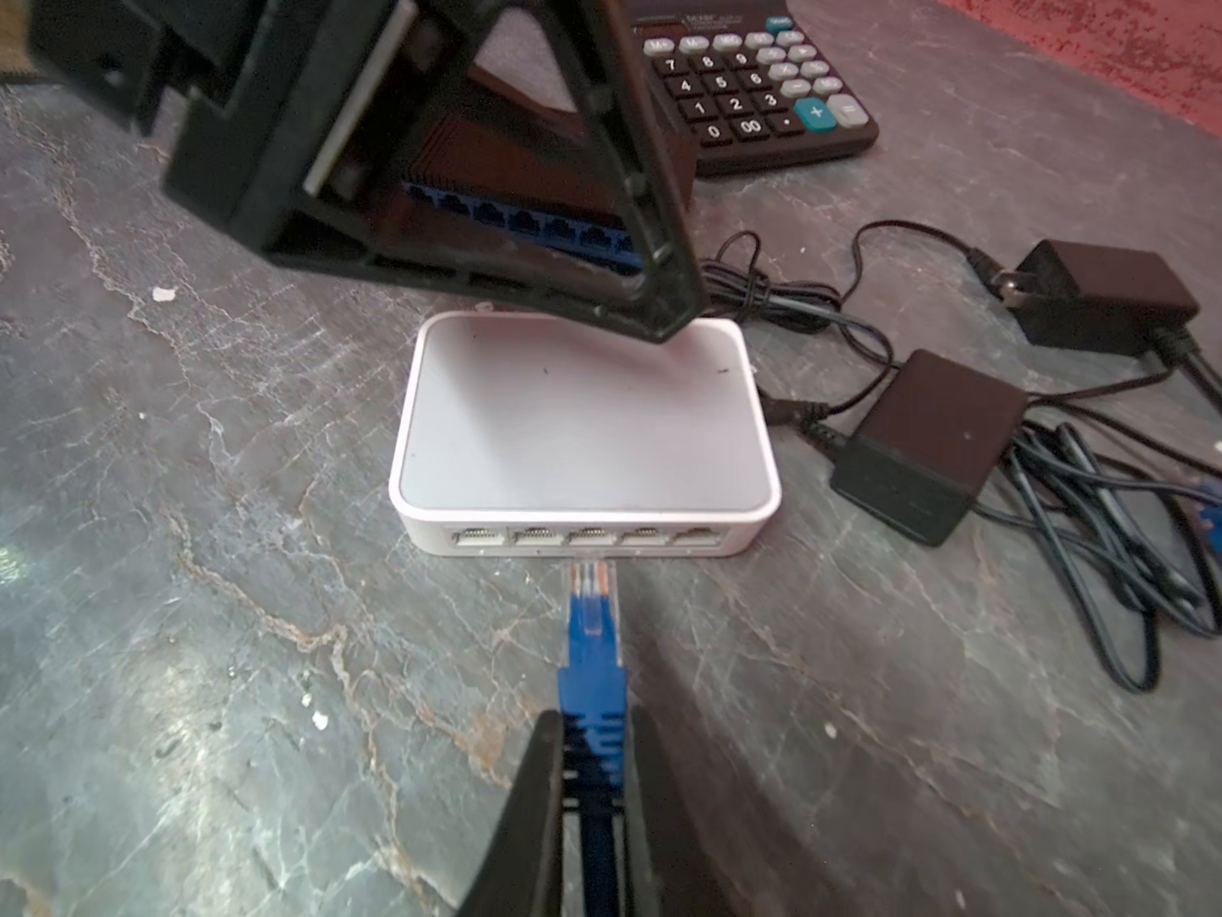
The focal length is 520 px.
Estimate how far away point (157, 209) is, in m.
0.212
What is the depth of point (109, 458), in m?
0.153
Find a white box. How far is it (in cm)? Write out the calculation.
Location: (581, 441)
Opposite edges: (399, 433), (767, 435)
Size in pixels = sqrt((767 - 399)**2 + (435 - 433)**2) = 368 px
Real size ~ 10.3 cm
Depth = focal length * real size / size in pixels = 520 * 10.3 / 368 = 14.6 cm
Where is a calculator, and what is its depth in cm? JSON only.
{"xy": [764, 100], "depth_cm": 26.9}
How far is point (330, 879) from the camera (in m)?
0.108
